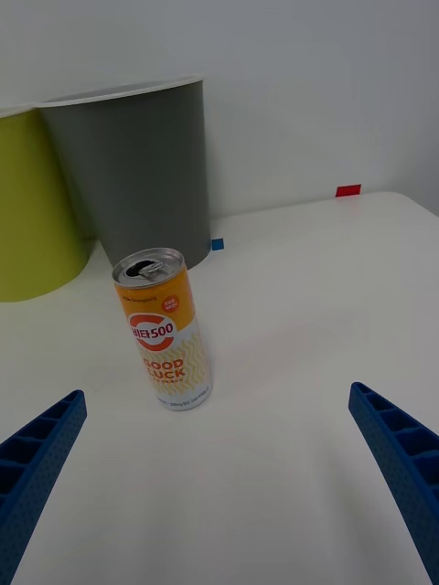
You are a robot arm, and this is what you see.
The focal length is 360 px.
greater camera distance (the can near (165, 331), the gray bin near (137, 175)) ... gray bin
the can near (165, 331) / the gray bin near (137, 175) distance (millimetres) ... 231
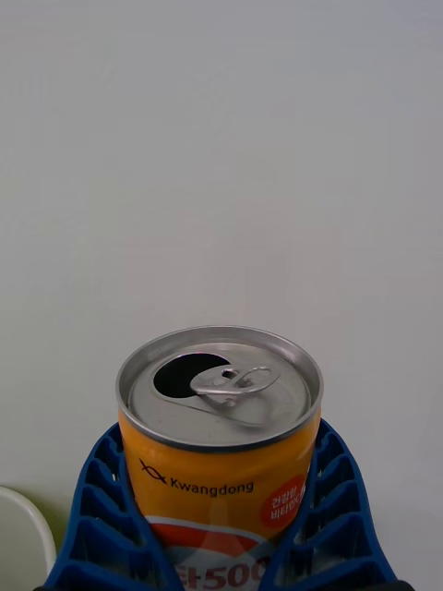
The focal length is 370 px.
greater camera distance (the point at (124, 214), the point at (52, 437)) ... point at (52, 437)
the point at (84, 335) / the point at (160, 116) distance (millimetres) ... 130
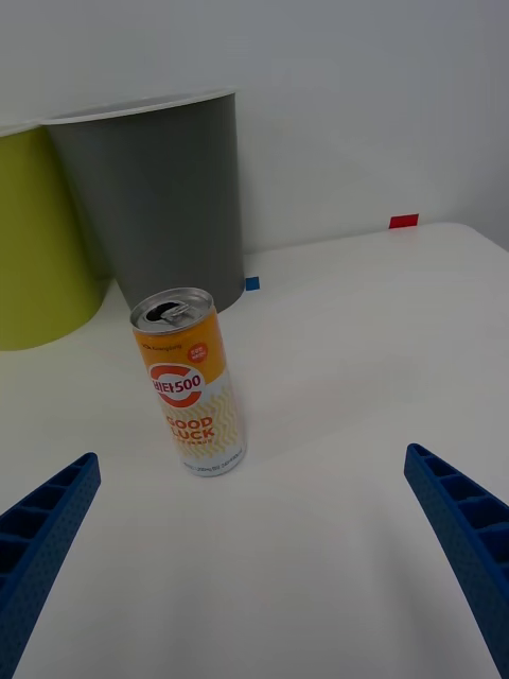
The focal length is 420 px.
greater camera distance (the gray bin near (159, 196), the can near (191, 384)) ... gray bin
the gray bin near (159, 196) / the can near (191, 384) distance (millimetres) ... 232
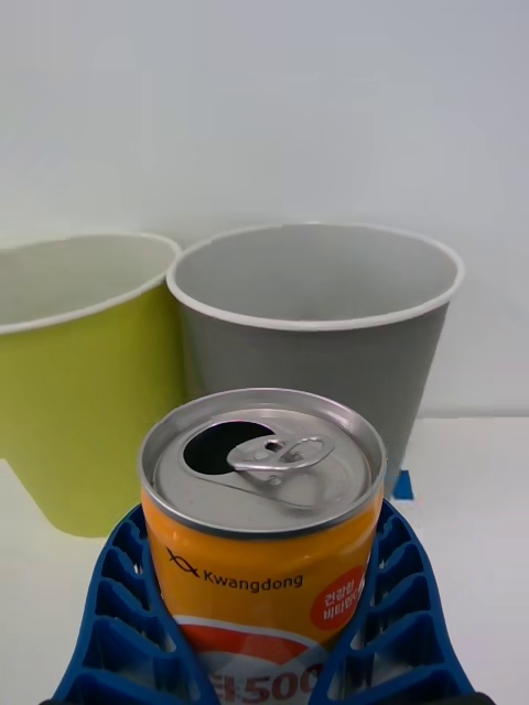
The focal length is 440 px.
the point at (487, 314) / the point at (138, 45) distance (millimetres) ... 397
